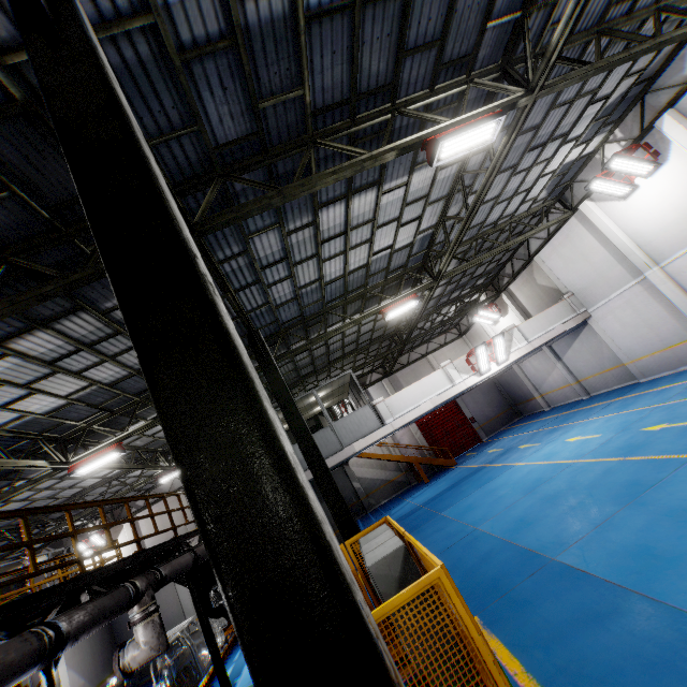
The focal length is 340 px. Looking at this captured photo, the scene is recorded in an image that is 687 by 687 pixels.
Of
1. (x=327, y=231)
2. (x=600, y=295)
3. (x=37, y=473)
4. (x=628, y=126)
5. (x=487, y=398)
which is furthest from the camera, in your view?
(x=487, y=398)

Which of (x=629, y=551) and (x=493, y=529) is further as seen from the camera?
(x=493, y=529)

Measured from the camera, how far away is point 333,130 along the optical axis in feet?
22.3

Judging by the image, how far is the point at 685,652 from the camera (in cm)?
377

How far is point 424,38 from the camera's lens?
20.4 ft

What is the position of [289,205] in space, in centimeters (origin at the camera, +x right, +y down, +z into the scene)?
(-128, -325, 809)

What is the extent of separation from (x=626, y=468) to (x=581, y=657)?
609 cm

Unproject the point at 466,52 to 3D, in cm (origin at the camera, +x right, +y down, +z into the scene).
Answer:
(248, -587, 692)

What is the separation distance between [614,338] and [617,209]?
247 inches

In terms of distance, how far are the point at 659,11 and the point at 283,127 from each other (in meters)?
10.0

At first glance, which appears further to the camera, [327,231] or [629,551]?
[327,231]

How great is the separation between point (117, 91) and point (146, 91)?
336cm

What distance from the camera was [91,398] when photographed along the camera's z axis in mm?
10953

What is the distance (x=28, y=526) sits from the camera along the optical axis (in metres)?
5.80

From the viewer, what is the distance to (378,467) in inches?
1029

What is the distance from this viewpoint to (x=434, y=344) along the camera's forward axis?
97.6ft

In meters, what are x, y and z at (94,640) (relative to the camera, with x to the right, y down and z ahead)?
(-10.65, 12.72, 14.73)

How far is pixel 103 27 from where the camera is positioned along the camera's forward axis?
4074 mm

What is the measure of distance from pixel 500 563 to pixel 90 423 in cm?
1342

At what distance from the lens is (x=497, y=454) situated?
19234 mm

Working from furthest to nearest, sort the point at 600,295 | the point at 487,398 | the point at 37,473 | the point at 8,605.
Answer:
the point at 487,398
the point at 600,295
the point at 37,473
the point at 8,605

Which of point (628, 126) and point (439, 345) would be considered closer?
point (628, 126)

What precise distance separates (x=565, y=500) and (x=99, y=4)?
502 inches
